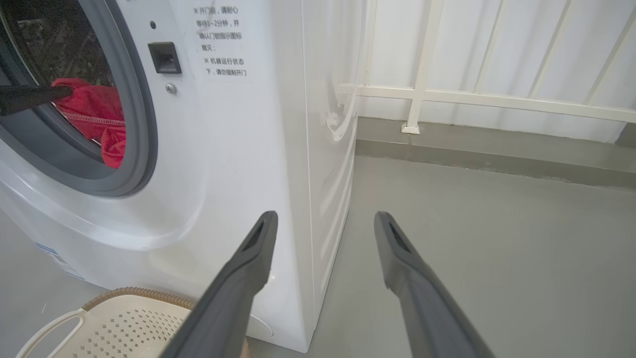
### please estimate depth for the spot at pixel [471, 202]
27.7 inches.

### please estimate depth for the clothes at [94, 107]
11.9 inches.

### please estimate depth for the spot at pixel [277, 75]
5.8 inches.

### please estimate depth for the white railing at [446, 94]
33.0 inches.

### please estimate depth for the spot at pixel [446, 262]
21.5 inches.

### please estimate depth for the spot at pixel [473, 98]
32.4 inches.

